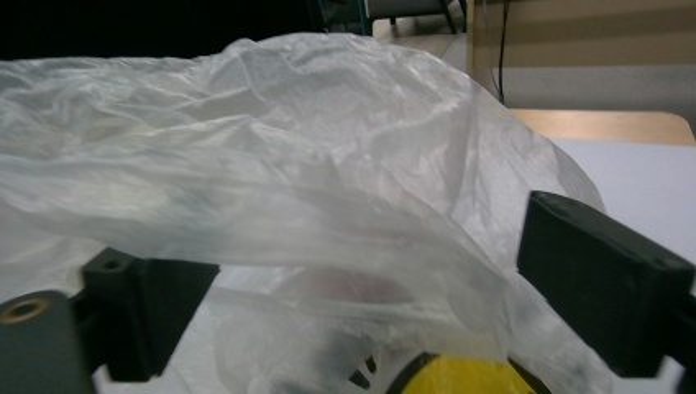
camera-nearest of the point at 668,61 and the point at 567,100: point at 668,61
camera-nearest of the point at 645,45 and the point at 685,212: point at 685,212
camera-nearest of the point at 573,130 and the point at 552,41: point at 573,130
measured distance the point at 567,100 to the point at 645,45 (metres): 0.60
